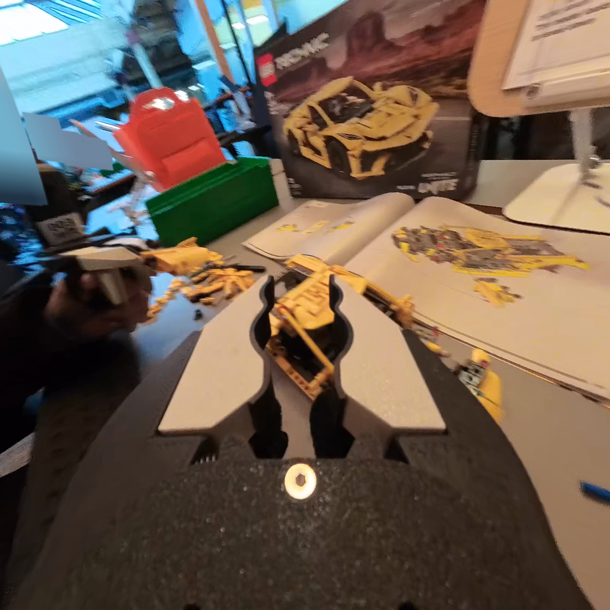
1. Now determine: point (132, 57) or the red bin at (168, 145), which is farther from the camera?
point (132, 57)
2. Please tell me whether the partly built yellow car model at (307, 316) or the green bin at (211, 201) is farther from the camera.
the green bin
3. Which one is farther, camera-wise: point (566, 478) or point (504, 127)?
point (504, 127)
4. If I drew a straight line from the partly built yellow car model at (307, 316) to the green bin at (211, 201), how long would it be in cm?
about 44.6 centimetres
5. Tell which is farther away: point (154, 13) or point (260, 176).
point (154, 13)
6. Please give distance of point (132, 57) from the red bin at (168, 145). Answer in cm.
about 603.4 centimetres
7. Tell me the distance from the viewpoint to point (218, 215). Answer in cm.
about 56.1 centimetres
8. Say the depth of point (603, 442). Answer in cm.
about 15.1 centimetres
